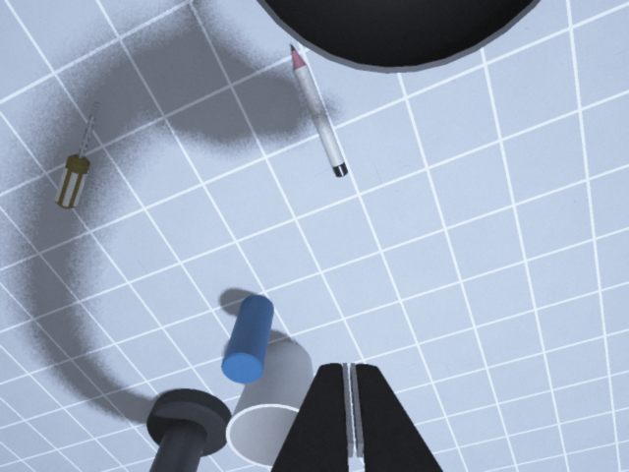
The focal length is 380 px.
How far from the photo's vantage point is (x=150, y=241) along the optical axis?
1.071ft

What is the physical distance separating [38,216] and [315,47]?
0.906 ft

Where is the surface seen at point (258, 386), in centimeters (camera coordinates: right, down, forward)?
(-4.7, 12.7, 31.6)

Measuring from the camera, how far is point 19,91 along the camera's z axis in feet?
0.90

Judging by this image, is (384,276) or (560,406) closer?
(384,276)

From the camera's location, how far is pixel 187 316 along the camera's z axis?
0.36 meters

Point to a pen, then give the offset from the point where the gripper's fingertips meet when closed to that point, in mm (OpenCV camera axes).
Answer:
(318,114), offset (-8, -127, 148)

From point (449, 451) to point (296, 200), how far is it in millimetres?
359

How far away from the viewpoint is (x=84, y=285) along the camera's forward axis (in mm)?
349

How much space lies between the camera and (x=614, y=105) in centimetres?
26.9

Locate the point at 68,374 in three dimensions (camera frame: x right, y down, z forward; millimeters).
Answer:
(-262, 147, 400)

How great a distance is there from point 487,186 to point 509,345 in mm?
172

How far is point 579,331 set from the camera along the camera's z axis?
35.9 cm

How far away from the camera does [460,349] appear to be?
0.37 meters

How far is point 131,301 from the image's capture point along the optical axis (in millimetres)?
355

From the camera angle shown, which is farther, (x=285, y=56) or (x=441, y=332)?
(x=441, y=332)

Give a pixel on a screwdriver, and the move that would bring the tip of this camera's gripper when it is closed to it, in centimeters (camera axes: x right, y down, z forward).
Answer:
(76, 169), offset (-19.0, -9.1, 16.5)

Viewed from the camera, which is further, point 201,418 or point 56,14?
point 201,418

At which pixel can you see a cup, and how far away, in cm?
(271,389), 30.8 cm

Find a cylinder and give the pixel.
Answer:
(249, 340)

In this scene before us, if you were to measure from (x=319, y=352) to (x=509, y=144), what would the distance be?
25.3cm
